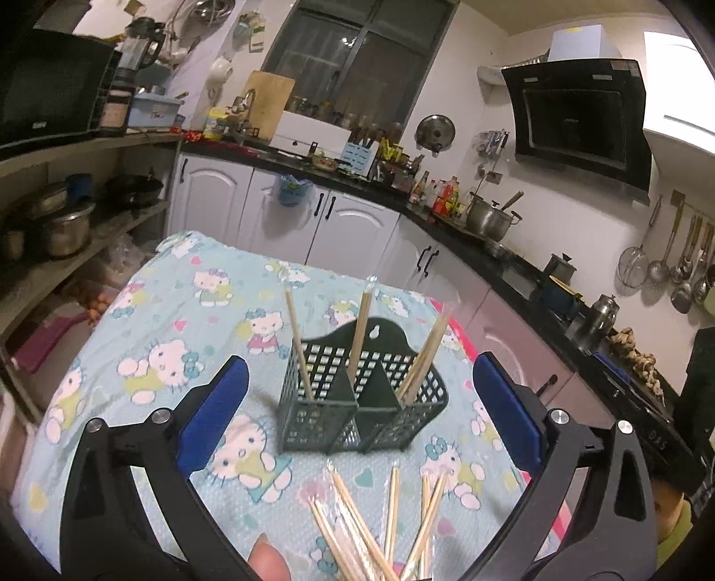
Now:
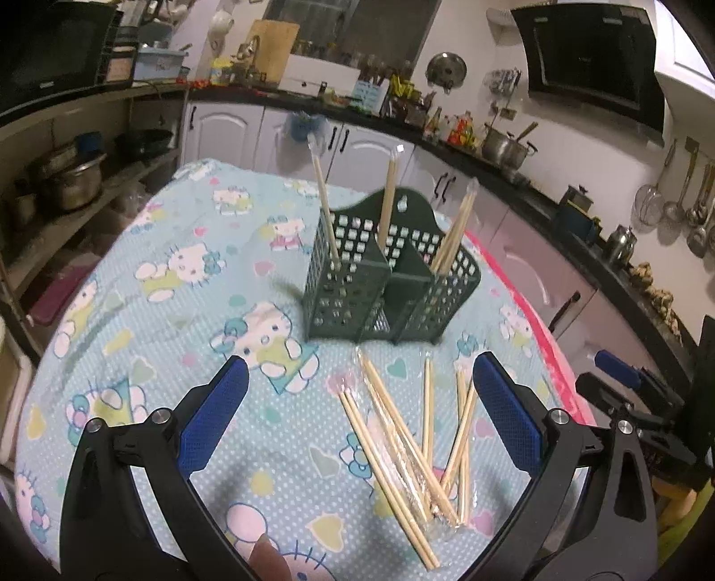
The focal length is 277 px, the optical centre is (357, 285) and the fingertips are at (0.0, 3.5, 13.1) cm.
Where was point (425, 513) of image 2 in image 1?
out of view
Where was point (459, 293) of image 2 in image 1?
[426, 415]
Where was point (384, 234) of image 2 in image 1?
[355, 362]
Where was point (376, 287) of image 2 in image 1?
[345, 416]
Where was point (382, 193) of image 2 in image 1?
[354, 324]
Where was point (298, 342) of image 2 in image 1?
[272, 455]
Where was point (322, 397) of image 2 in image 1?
[294, 506]
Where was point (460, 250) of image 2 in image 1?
[430, 370]
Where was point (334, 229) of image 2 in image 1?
[306, 356]
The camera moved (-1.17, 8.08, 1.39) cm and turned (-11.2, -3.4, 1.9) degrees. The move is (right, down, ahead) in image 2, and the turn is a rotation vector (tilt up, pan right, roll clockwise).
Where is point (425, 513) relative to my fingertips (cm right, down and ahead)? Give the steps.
In image 1: out of view, so can't triangulate
Depth ≈ 16.2 cm
Right of the camera ≈ 5.6 cm
Down from the camera ≈ 18.7 cm
Offset = (right, down, depth) - fingertips = (5.6, 18.7, 16.2) - (0.0, 3.5, 13.1) = (5.6, 15.2, 3.1) cm
Between the fingers? no
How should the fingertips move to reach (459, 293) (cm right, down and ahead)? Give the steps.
In image 1: (426, 415)
Lens distortion: too large to triangulate
Depth ≈ 29.7 cm
Right of the camera ≈ 11.6 cm
Down from the camera ≈ 0.9 cm
Offset = (right, down, depth) - fingertips = (11.6, 0.9, 29.7) - (0.0, 3.5, 13.1) = (11.6, -2.6, 16.6) cm
Between the fingers? no
